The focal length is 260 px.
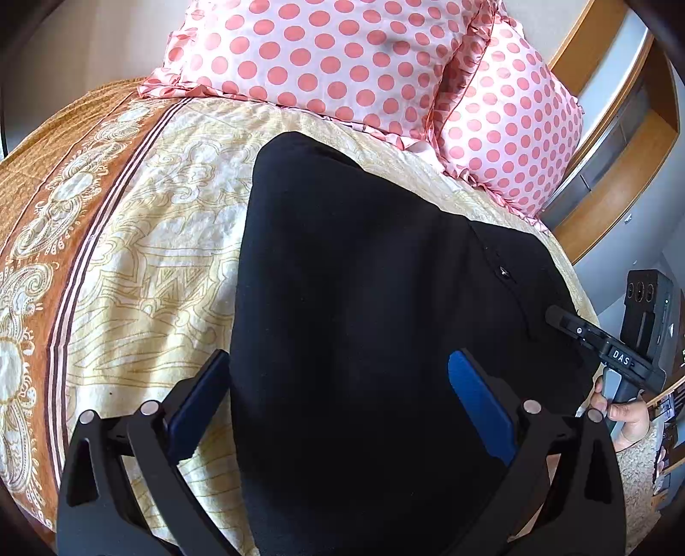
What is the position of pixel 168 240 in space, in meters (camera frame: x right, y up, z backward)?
(-0.104, 0.023, -0.131)

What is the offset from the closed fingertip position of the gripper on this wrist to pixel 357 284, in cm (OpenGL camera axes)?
(0.8, 3.2, -0.2)

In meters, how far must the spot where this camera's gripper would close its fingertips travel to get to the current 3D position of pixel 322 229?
0.06

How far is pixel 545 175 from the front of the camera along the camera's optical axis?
0.44 meters

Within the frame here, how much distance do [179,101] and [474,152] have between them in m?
0.51

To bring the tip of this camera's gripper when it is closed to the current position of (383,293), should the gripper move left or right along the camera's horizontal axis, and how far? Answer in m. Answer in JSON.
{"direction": "right", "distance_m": 0.022}

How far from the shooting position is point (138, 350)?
8.9cm

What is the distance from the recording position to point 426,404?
11.3cm

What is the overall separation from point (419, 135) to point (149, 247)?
0.43 meters

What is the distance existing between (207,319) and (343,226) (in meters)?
0.09

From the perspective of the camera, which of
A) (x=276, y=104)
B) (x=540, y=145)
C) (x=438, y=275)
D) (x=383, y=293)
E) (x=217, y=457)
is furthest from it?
(x=540, y=145)

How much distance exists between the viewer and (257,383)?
0.297 ft

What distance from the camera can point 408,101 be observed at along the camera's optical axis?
344 millimetres

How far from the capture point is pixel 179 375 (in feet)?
0.30

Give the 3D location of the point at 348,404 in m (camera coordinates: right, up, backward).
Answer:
(0.003, -0.053, -0.102)

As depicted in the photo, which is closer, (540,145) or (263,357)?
(263,357)

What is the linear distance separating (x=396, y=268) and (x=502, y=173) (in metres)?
0.47

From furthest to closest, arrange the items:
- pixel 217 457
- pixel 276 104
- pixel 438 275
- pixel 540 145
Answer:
pixel 540 145 > pixel 276 104 > pixel 438 275 > pixel 217 457

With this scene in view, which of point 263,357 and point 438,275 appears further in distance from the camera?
point 438,275

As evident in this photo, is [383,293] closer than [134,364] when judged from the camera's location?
No

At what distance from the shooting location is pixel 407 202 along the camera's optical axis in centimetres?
18.2

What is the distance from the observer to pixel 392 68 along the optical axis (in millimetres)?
298

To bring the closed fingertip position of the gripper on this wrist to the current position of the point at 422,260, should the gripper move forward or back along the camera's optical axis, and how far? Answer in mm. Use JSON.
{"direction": "forward", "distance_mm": 26}

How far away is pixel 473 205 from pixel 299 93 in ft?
1.04

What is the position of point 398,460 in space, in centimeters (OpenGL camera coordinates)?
(2.5, -8.1, -9.5)

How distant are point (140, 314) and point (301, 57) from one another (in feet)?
1.19

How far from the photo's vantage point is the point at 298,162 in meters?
0.16
